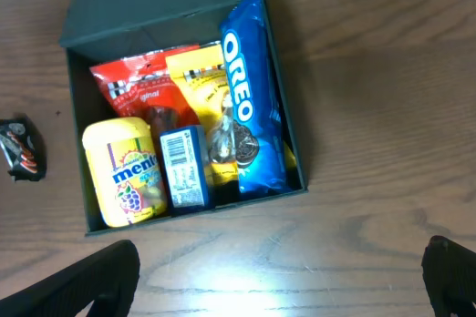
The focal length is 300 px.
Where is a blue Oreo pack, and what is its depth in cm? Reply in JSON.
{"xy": [257, 119], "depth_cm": 24.6}
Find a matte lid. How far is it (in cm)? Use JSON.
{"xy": [108, 11], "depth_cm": 27.9}
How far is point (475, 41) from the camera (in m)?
0.321
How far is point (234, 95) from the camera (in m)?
0.254
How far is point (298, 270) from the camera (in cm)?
31.2
